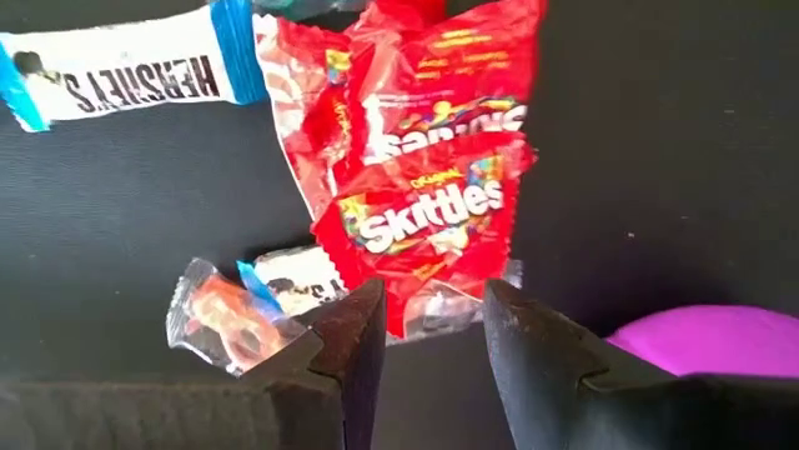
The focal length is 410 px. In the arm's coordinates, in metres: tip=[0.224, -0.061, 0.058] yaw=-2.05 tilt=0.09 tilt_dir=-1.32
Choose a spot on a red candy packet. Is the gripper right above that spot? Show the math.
Red candy packet: pixel (412, 229)
Spot straight below the gripper: (422, 247)
Offset right in the picture ≈ -0.004 m
Offset up in the picture ≈ 0.007 m
Picture right, in the arm's axes = (cos(yaw), sin(yaw)) = (cos(-2.05), sin(-2.05)) = (-0.461, -0.887)
Picture up, in the arm's axes = (-sin(yaw), cos(yaw)) = (0.887, -0.461)
Move = offset right × picture right + offset up × picture up = -0.004 × (-0.461, -0.887) + 0.007 × (0.887, -0.461) = (0.008, 0.000) m
Target = tip + move = (0.224, -0.061) + (0.008, 0.000) = (0.232, -0.061) m
Length of the move = √(0.008² + 0.000²) = 0.008 m
Lined up (within 0.02 m)? 0.008 < 0.02, so yes
